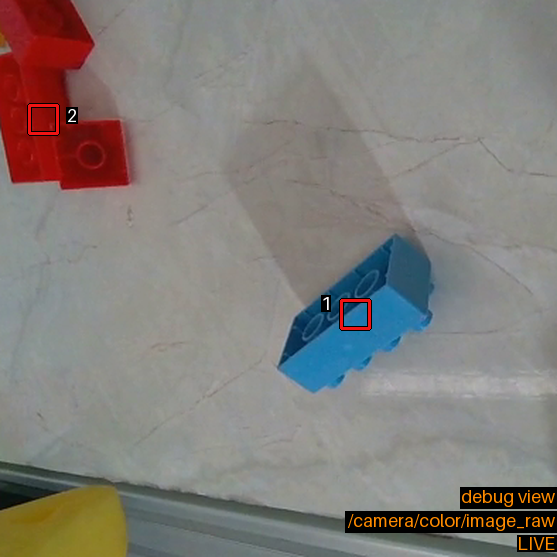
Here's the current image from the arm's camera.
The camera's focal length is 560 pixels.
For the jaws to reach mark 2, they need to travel 15.6 centimeters left, 3.3 centimeters up and 22.4 centimeters forward.
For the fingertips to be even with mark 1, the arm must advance 10.2 centimeters.
